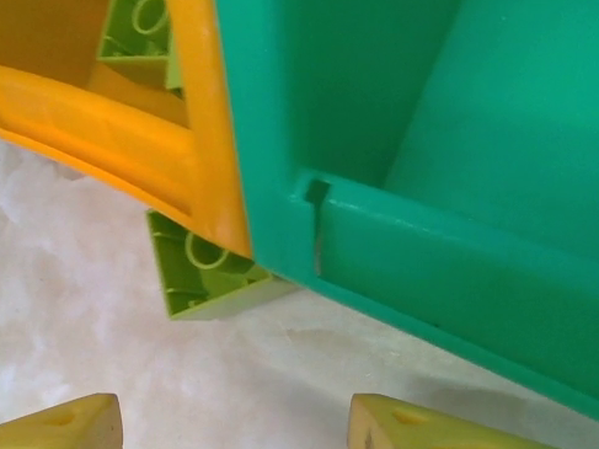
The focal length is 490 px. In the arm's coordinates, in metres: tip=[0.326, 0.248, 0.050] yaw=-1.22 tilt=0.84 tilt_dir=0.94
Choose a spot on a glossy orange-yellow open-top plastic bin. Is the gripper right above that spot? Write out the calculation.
Glossy orange-yellow open-top plastic bin: at (6, 11)
Where the gripper would land: (313, 398)
Error right in the image ≈ -0.076 m
Error up in the image ≈ 0.115 m
Image right, in the arm's axes = (cos(yaw), sin(yaw)) = (cos(-1.22), sin(-1.22)) = (0.344, -0.939)
Image up, in the arm's axes = (-sin(yaw), cos(yaw)) = (0.939, 0.344)
Move = error right × image right + error up × image up = -0.076 × (0.344, -0.939) + 0.115 × (0.939, 0.344) = (0.082, 0.111) m
Target = tip + move = (0.326, 0.248) + (0.082, 0.111) = (0.408, 0.359) m
Length of the move = √(0.082² + 0.111²) = 0.138 m
Lined up (within 0.02 m)? 0.138 ≥ 0.02, so no
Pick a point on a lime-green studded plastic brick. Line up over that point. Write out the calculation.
Lime-green studded plastic brick: at (209, 284)
Where the gripper would land: (313, 398)
Error right in the image ≈ -0.021 m
Error up in the image ≈ 0.030 m
Image right, in the arm's axes = (cos(yaw), sin(yaw)) = (cos(-1.22), sin(-1.22)) = (0.344, -0.939)
Image up, in the arm's axes = (-sin(yaw), cos(yaw)) = (0.939, 0.344)
Move = error right × image right + error up × image up = -0.021 × (0.344, -0.939) + 0.030 × (0.939, 0.344) = (0.021, 0.030) m
Target = tip + move = (0.326, 0.248) + (0.021, 0.030) = (0.347, 0.278) m
Length of the move = √(0.021² + 0.030²) = 0.037 m
Already lined up (within 0.02 m)? 0.037 ≥ 0.02, so no
